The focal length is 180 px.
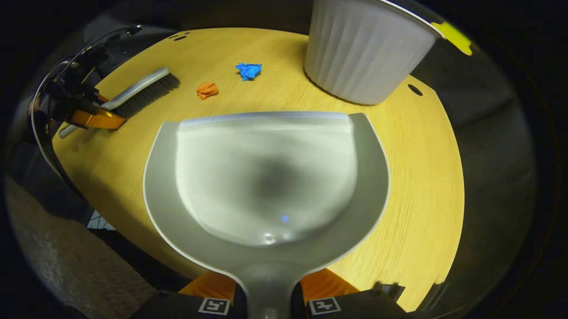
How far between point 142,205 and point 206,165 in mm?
140

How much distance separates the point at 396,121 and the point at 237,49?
426mm

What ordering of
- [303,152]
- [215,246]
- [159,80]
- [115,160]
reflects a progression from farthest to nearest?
1. [159,80]
2. [115,160]
3. [303,152]
4. [215,246]

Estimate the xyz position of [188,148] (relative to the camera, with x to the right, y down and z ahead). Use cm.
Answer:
(-9.9, -1.6, 16.7)

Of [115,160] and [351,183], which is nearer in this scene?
[351,183]

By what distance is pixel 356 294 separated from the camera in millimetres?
60

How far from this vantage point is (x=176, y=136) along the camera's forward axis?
0.17 m

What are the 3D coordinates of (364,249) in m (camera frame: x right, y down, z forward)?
(0.112, 0.131, 0.192)

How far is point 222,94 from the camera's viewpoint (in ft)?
0.96

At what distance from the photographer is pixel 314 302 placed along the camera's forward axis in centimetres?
5.9

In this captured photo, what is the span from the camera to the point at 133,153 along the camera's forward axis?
0.22 metres

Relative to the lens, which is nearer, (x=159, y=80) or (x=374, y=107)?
(x=159, y=80)

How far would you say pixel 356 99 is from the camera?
0.952 ft

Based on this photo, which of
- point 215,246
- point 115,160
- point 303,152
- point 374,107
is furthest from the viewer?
point 374,107

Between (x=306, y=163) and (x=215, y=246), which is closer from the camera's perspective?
(x=215, y=246)

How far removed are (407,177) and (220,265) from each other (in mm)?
299

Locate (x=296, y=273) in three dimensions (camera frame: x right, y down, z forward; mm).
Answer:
(10, 80, 89)

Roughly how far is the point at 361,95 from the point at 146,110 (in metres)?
0.41

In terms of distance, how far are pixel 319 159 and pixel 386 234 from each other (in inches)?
6.64

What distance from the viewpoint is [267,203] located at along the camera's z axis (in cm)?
15.3

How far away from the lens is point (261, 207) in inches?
5.95

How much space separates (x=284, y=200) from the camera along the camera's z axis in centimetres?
15.5
